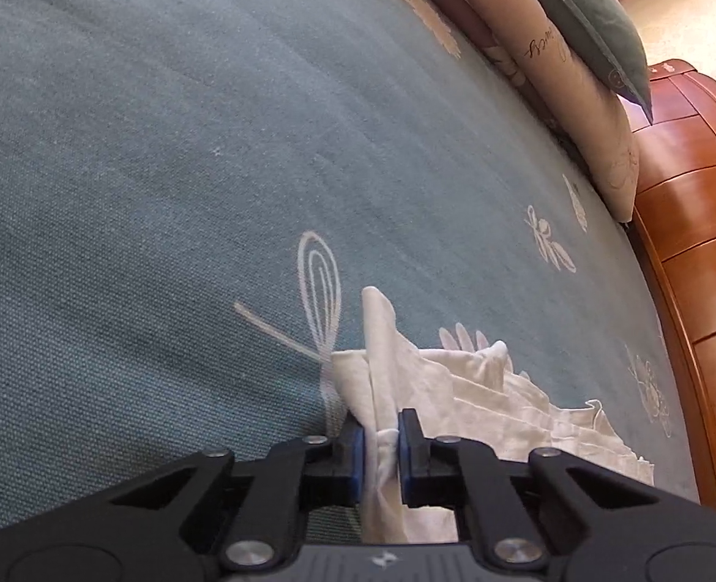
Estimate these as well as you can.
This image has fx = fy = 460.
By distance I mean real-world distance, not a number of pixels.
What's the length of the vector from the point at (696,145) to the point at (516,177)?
113.6 cm

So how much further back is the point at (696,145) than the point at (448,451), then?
102.4 cm

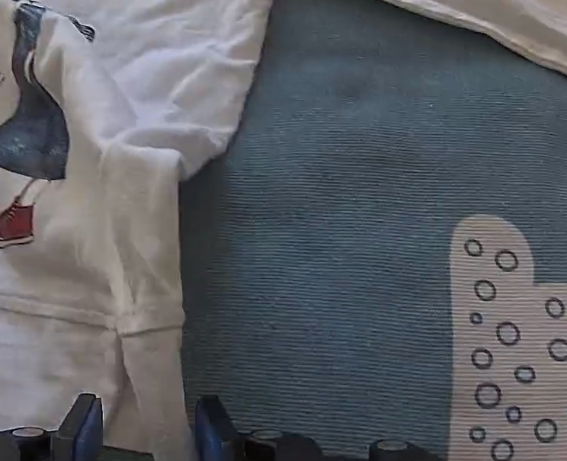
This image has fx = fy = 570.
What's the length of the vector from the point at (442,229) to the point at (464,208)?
1.3 cm

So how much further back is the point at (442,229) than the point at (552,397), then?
3.2 cm

